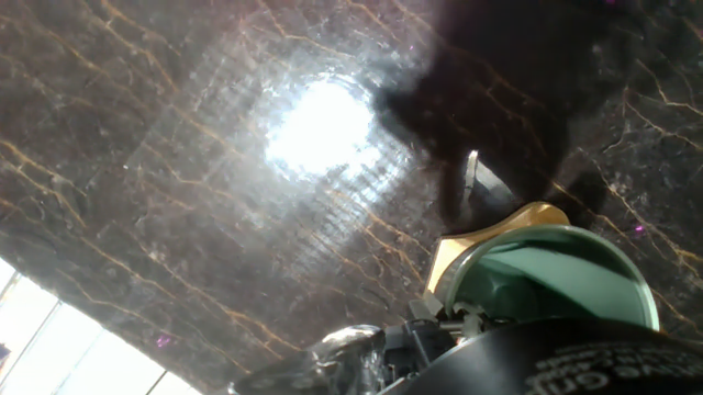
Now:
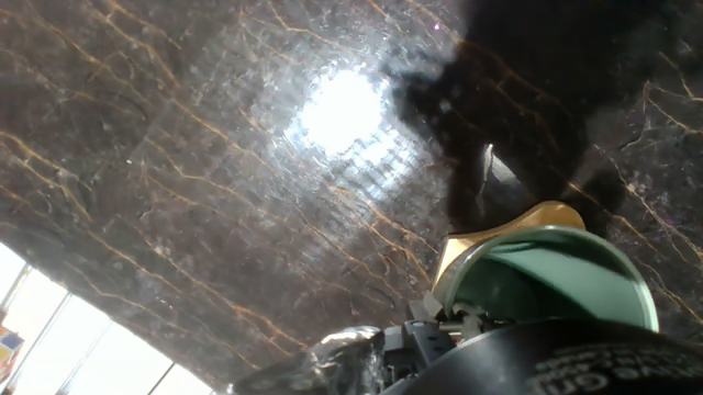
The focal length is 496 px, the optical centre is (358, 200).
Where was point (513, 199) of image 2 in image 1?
[501, 200]
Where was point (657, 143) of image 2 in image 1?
[636, 145]
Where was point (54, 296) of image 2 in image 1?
[44, 304]
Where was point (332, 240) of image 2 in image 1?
[327, 243]
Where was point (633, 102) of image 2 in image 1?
[613, 107]
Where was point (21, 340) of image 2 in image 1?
[7, 351]
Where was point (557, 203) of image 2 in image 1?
[544, 204]
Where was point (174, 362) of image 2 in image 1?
[166, 370]
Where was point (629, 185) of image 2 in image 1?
[611, 186]
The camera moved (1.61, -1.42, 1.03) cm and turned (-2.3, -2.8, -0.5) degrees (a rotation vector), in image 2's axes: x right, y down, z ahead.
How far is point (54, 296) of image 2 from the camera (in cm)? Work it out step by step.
In image 1: (44, 304)
Lens distortion: small
Without the rotation = (44, 304) rotated by (2.3, 2.8, 0.5) degrees = (78, 278)
Disparity in x = 78 - 54 = 24 px
Pixels from centre = 78 - 358 = -280 px
Depth = (focal length * move right - pixels from centre * move ahead) / disparity = (496 * 1.61 - (-280) * 1.03) / 24 = (798.56 - (-288.4)) / 24 = 1086.96 / 24 = 45.3 cm
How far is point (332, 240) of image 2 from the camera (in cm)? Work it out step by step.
In image 1: (327, 243)
Lens distortion: small
Without the rotation = (327, 243) rotated by (2.3, 2.8, 0.5) degrees = (351, 223)
Disparity in x = 351 - 332 = 19 px
Pixels from centre = 351 - 358 = -7 px
Depth = (focal length * move right - pixels from centre * move ahead) / disparity = (496 * 1.61 - (-7) * 1.03) / 19 = (798.56 - (-7.21)) / 19 = 805.77 / 19 = 42.4 cm
